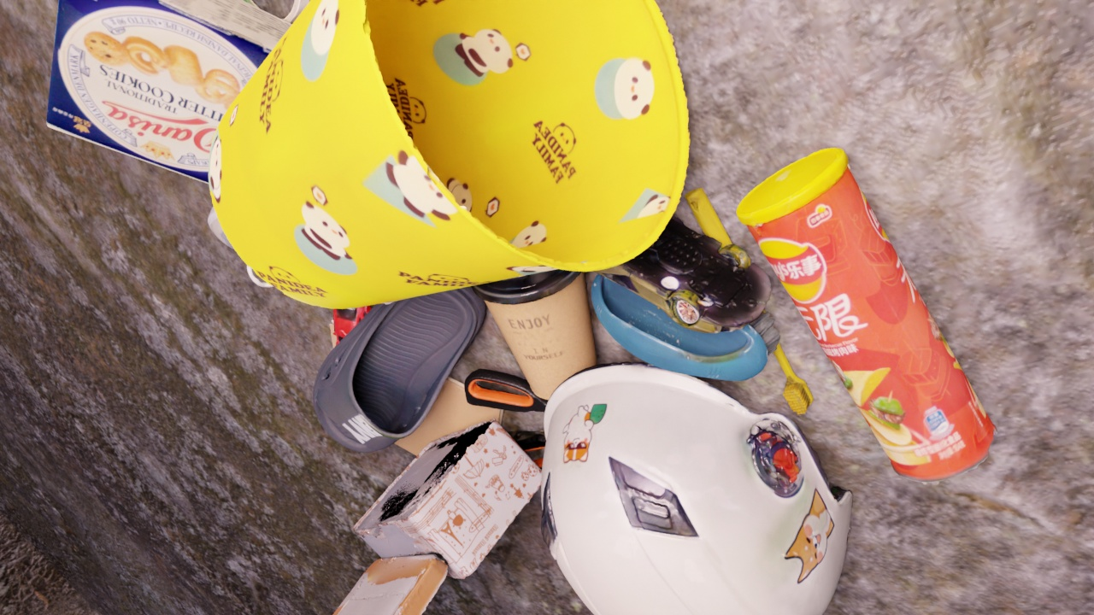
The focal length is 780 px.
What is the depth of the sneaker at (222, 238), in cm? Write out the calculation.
Opposite edges: (207, 214), (365, 313)
Physical size across the line of sight: about 16.8 cm
Size in pixels = sqrt((365 - 207)^2 + (313 - 214)^2) = 186 px
Distance = focal length * physical size / size in pixels = 780 * 16.8 / 186 = 70.5 cm
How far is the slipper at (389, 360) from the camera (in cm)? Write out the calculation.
Opposite edges: (467, 288), (357, 451)
Physical size across the line of sight: about 18.7 cm
Size in pixels = sqrt((467 - 357)^2 + (451 - 288)^2) = 197 px
Distance = focal length * physical size / size in pixels = 780 * 18.7 / 197 = 74.0 cm
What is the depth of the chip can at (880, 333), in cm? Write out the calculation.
Opposite edges: (782, 167), (950, 476)
Physical size across the line of sight: about 22.3 cm
Size in pixels = sqrt((950 - 782)^2 + (476 - 167)^2) = 352 px
Distance = focal length * physical size / size in pixels = 780 * 22.3 / 352 = 49.4 cm
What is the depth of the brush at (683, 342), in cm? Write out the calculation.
Opposite edges: (590, 300), (768, 360)
Physical size across the line of sight: about 13.5 cm
Size in pixels = sqrt((768 - 590)^2 + (360 - 300)^2) = 188 px
Distance = focal length * physical size / size in pixels = 780 * 13.5 / 188 = 56.0 cm
